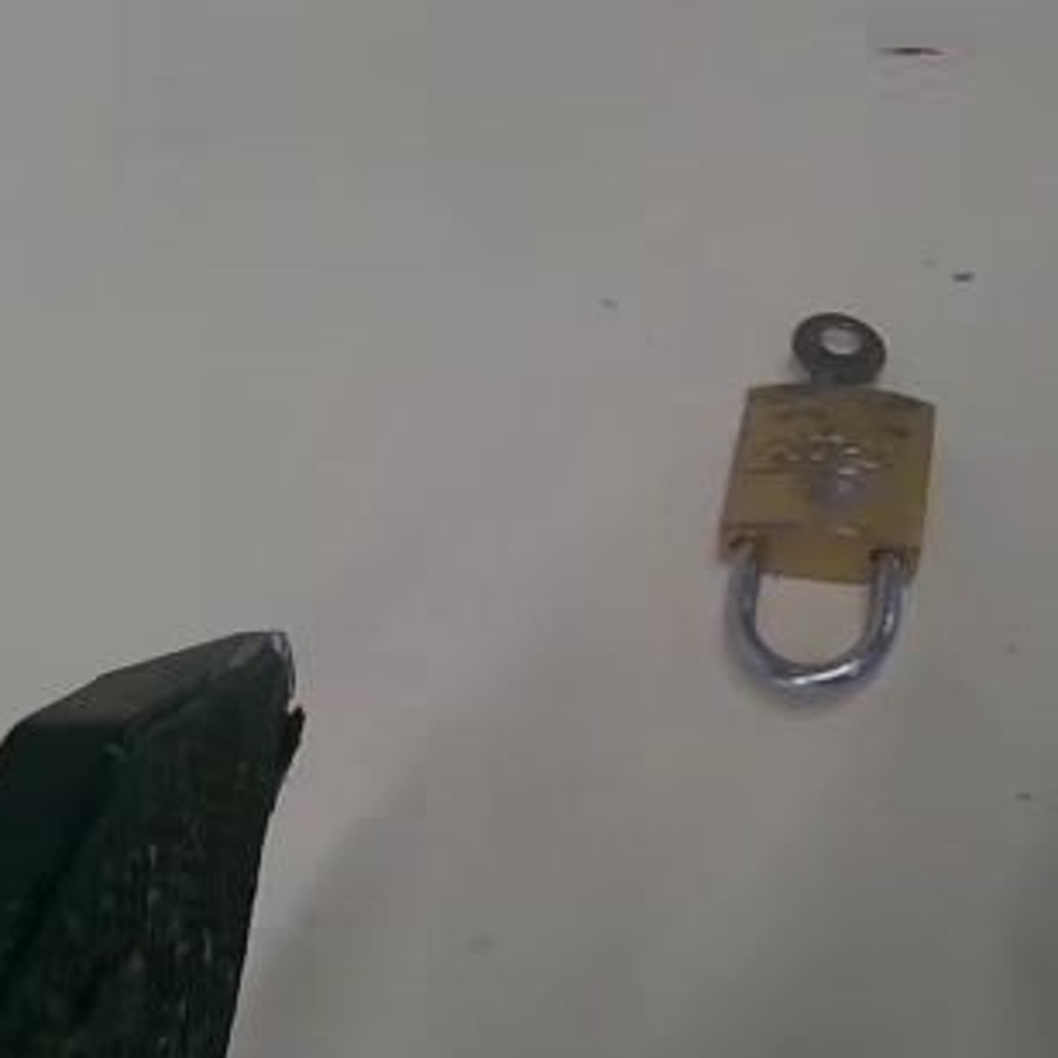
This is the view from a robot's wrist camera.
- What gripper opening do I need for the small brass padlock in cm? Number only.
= 2.3
